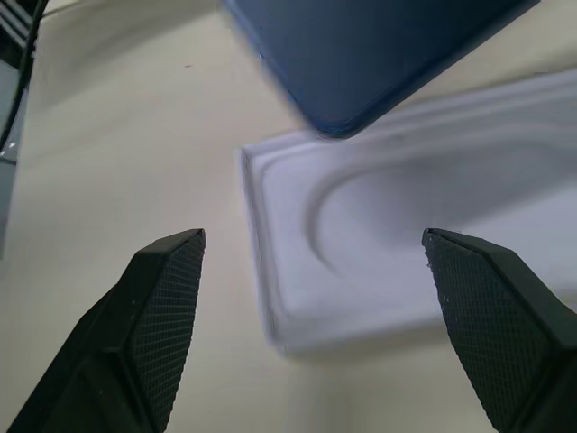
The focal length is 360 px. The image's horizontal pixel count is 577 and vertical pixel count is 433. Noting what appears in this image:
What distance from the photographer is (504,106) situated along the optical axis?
6.72 inches

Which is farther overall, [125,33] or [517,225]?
[125,33]

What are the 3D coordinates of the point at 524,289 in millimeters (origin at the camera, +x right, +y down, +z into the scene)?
(44, 13, 65)

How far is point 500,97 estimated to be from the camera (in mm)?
173

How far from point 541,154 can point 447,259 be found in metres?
0.11

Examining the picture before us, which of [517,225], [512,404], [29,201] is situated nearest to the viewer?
[512,404]

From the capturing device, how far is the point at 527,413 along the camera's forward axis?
0.200 feet

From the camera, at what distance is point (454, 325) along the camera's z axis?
0.280 ft

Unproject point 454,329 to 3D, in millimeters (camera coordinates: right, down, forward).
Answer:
(41, 27, 85)

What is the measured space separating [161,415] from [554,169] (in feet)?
0.58

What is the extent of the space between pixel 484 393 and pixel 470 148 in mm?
124

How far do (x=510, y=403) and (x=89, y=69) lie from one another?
1.016ft

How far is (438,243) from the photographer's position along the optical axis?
94mm

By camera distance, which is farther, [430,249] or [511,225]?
[511,225]

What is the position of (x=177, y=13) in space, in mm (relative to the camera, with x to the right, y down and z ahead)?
(-82, -155, 270)

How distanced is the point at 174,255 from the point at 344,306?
8.2 cm

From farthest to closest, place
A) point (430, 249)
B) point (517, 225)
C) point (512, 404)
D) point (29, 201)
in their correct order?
1. point (29, 201)
2. point (517, 225)
3. point (430, 249)
4. point (512, 404)

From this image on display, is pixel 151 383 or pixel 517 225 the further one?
pixel 517 225

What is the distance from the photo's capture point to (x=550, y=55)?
177 mm

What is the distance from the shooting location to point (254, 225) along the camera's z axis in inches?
6.37

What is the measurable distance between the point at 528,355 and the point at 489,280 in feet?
0.05

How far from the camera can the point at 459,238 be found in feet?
0.29

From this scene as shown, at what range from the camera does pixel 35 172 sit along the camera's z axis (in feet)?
0.72
